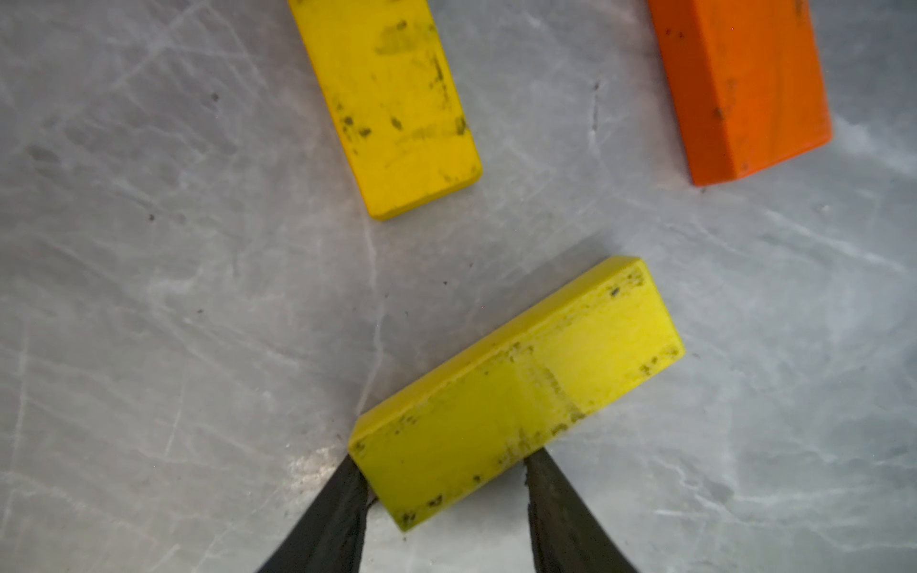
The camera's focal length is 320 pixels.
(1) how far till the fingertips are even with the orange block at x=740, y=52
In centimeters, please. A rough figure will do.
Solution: 3
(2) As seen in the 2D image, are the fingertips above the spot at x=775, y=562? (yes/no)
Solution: Yes.
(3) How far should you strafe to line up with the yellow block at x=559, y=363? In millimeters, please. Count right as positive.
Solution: 28
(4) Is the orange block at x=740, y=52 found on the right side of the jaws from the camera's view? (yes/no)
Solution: Yes.
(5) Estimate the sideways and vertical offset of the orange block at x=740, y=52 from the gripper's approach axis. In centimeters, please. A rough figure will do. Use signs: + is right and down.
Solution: [7, -10]
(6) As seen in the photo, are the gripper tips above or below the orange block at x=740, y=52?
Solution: Below.
